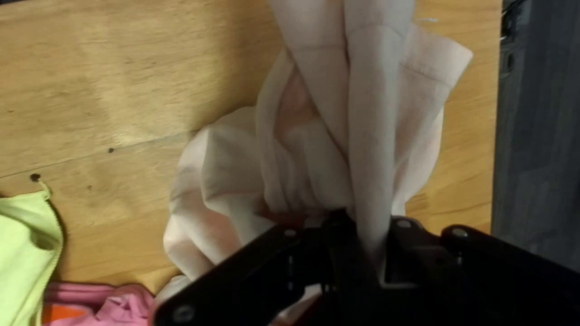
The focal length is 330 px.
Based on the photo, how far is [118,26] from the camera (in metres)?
0.306

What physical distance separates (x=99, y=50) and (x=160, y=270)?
0.250 m

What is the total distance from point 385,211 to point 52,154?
34.1cm

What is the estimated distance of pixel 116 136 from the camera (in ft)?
1.102

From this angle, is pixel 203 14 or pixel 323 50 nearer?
pixel 323 50

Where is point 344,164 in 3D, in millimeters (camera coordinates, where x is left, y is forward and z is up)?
(-21, 135, 0)

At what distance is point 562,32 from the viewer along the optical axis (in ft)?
4.647

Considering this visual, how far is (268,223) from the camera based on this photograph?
0.153 m

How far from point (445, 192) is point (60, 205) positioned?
0.457 meters

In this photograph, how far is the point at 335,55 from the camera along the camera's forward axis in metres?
0.130

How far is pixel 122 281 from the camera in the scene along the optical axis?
391 millimetres

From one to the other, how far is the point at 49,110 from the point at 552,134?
194.5cm

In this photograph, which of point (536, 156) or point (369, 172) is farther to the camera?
point (536, 156)

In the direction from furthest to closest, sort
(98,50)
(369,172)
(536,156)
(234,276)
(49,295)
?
(536,156)
(49,295)
(98,50)
(369,172)
(234,276)

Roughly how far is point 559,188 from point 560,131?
319 millimetres

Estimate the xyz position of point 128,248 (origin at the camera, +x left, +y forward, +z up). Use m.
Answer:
(0.185, 0.379, -0.095)

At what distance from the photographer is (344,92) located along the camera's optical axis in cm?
13.2

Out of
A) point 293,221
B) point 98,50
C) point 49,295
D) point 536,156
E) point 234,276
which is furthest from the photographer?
point 536,156

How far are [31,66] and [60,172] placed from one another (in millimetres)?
103

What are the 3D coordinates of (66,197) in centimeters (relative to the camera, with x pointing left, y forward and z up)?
(23.4, 34.6, -3.3)

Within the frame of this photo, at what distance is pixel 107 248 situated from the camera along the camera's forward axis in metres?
0.374

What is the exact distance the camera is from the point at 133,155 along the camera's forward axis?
1.134 feet

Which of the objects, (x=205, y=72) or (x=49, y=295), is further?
(x=49, y=295)
